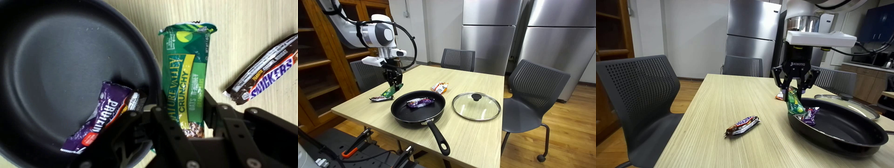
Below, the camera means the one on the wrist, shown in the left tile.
Compute the depth of the purple-wrapped bar at (x=114, y=95) in camera coordinates.
Answer:
Around 256 millimeters.
Compute the depth of the spot at pixel (x=76, y=135) in camera coordinates.
Answer:
Around 256 millimeters.
Compute the depth of the green granola bar at (x=186, y=76) in camera coordinates.
Answer:
Around 145 millimeters.
Compute the depth of the pan at (x=69, y=54) in camera coordinates.
Answer:
Around 270 millimeters.
